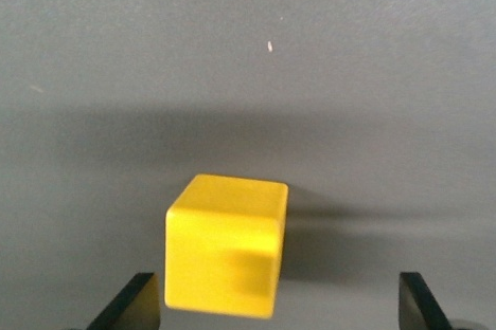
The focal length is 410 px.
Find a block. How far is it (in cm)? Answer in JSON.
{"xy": [225, 224], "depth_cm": 17.0}
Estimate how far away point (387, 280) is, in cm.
23.2
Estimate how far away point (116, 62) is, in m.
0.209
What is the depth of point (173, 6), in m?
0.202
